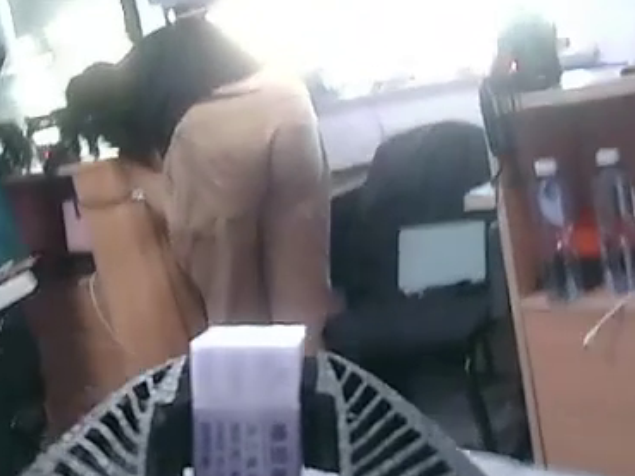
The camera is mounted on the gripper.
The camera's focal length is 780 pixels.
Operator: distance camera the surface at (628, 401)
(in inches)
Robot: 47.1 in
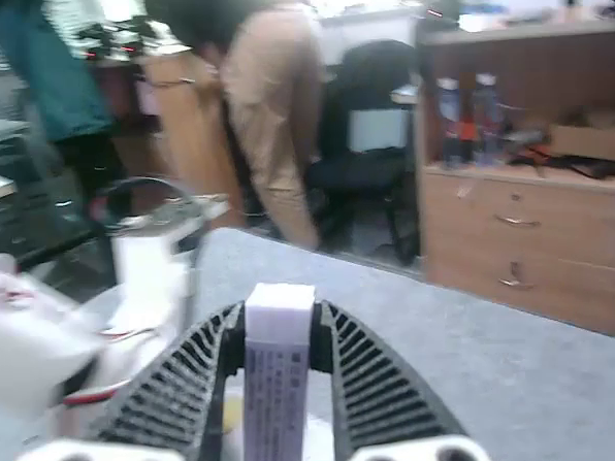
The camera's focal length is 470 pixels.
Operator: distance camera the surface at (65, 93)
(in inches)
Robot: 70.1 in
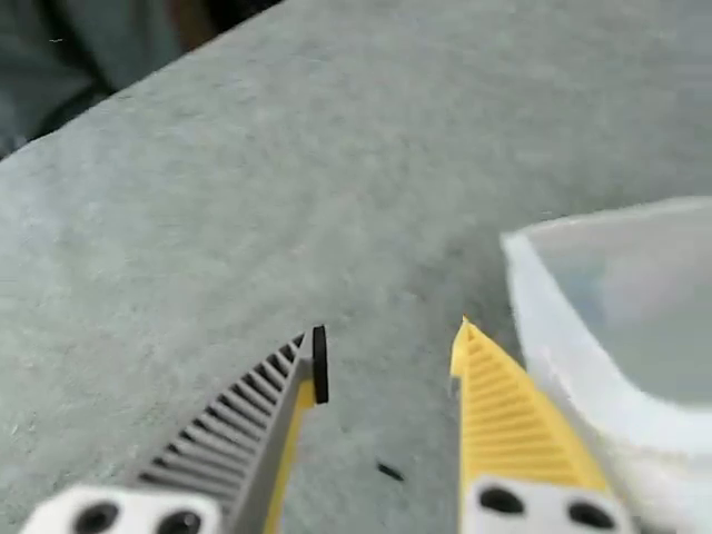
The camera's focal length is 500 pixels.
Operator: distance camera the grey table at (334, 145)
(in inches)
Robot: 12.2 in
